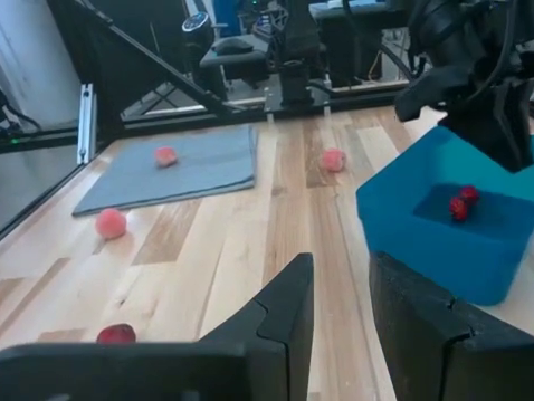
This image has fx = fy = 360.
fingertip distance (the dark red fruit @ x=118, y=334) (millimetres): 218
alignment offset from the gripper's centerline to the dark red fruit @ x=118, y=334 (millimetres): left by 144, down by 121
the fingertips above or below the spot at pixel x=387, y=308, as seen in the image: above
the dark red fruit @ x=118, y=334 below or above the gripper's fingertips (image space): below
